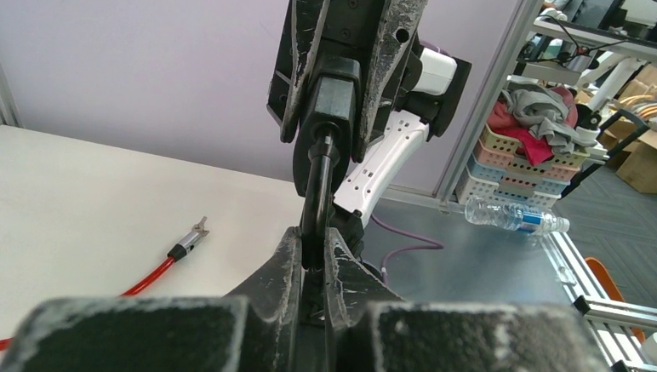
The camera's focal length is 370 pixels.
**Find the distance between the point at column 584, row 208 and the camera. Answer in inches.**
98.4 inches

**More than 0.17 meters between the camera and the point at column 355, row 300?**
no

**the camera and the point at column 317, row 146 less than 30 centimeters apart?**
yes

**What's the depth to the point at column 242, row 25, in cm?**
69.4 centimeters

